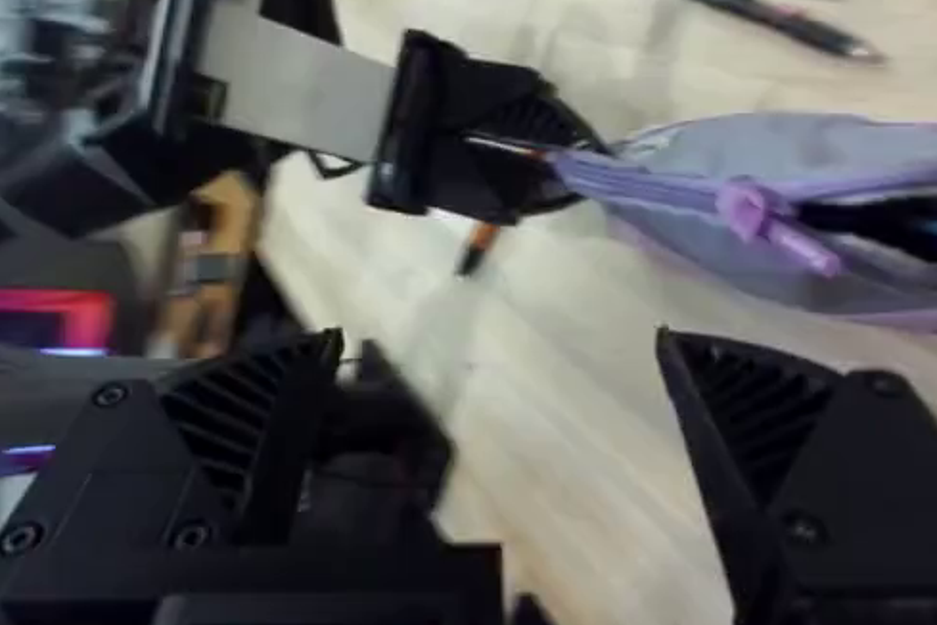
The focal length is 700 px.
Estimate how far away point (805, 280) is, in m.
0.28
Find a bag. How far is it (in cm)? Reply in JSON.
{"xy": [853, 215], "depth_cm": 25.4}
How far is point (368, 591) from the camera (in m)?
0.09
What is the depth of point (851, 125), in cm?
28.6
